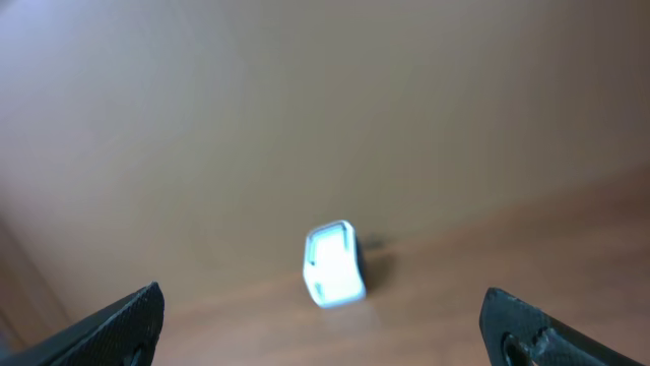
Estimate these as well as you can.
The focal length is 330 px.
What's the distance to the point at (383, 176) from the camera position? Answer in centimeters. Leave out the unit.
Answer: 61.5
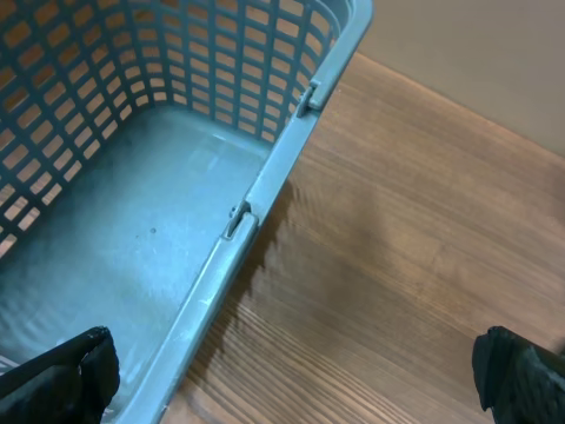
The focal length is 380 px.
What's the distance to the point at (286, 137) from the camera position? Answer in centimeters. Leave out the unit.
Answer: 23.6
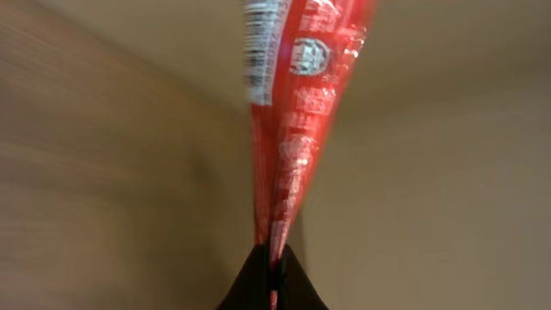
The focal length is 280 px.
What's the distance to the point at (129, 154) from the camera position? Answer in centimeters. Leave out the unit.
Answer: 23.8
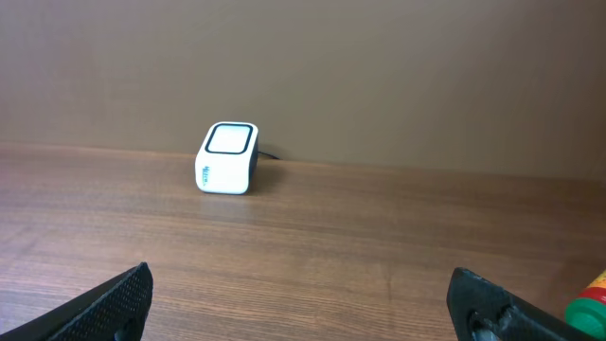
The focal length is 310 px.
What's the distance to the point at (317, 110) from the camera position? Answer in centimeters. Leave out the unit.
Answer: 59.6
